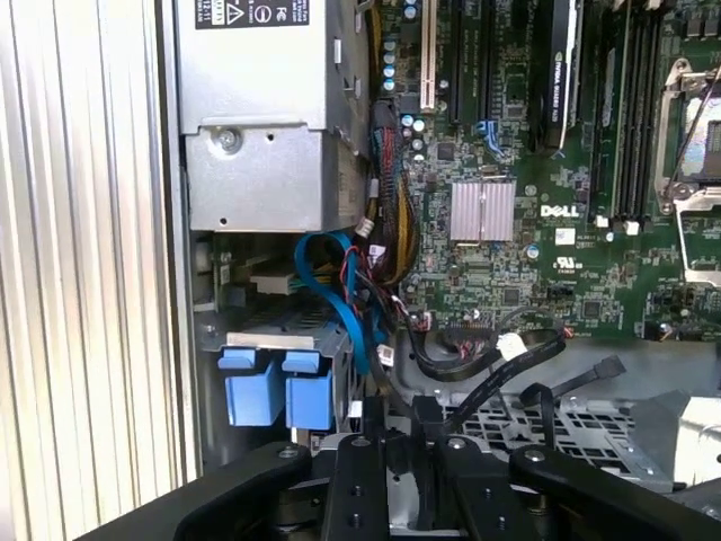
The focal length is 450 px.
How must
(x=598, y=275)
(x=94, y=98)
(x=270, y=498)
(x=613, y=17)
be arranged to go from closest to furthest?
(x=270, y=498) → (x=613, y=17) → (x=598, y=275) → (x=94, y=98)

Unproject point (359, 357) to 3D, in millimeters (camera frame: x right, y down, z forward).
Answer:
(-1, 48, 263)

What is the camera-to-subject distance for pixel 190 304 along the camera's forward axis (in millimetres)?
213

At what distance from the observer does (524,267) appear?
0.325 m

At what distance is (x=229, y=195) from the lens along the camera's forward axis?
19.8 cm

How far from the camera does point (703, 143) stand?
11.62 inches

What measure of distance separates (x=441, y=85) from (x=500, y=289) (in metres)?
0.151

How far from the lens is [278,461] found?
104 millimetres

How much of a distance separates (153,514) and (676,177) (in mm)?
351

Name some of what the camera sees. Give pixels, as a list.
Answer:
- blue wire [339,304]

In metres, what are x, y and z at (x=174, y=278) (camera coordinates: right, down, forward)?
(-0.086, 0.001, 0.205)

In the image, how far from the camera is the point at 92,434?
422 millimetres

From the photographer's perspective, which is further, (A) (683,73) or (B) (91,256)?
(B) (91,256)

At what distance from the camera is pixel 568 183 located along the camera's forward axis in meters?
0.312

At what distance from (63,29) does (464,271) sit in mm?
384

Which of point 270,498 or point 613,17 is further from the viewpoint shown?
point 613,17

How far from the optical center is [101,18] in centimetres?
36.1

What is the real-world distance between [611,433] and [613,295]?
97mm
